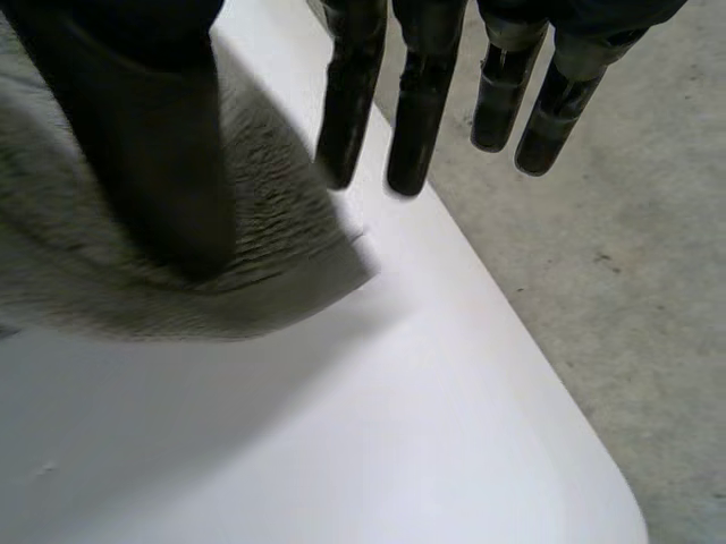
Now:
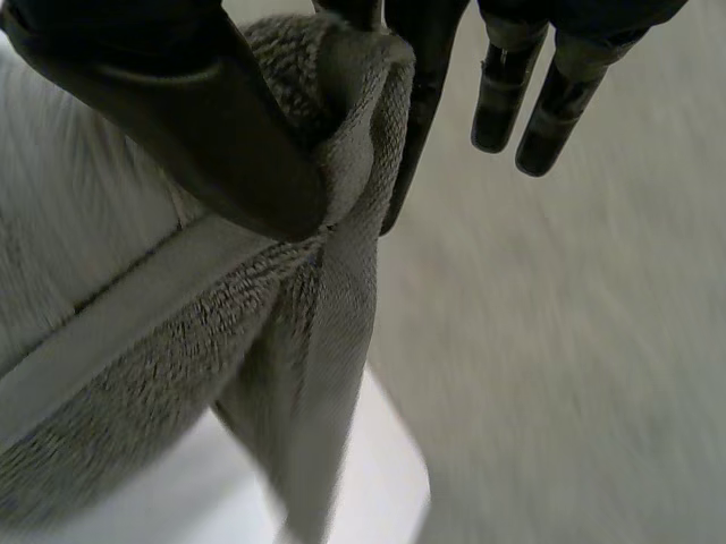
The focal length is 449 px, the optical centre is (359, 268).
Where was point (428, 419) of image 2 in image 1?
[631, 428]
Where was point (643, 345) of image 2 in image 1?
out of view
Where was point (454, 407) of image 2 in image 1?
[671, 414]
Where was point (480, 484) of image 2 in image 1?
[710, 517]
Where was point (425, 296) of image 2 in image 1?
[632, 270]
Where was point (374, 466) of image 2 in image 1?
[596, 498]
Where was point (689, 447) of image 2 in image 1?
out of view
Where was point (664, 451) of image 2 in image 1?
out of view
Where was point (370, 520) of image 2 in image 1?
out of view
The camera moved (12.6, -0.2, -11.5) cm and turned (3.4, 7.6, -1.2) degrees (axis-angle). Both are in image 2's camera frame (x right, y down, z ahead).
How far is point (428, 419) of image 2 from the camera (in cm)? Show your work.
Same point in image 1: (631, 428)
Lens distortion: small
Corrected for the turn = (631, 428) rotated by (-3.4, -7.6, 1.2) degrees = (557, 452)
Parallax in x = 557 - 428 = 129 px
Pixels from centre = 557 - 359 = 198 px
Depth = (focal length × move right - pixels from centre × move ahead) / parallax = (449 × 12.6 - 198 × (-11.5)) / 129 = (5657.4 - (-2277)) / 129 = 7934.4 / 129 = 61.5 cm
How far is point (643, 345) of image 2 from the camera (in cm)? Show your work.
Same point in image 1: out of view, so can't triangulate
Depth by eye ≈ 51.5 cm
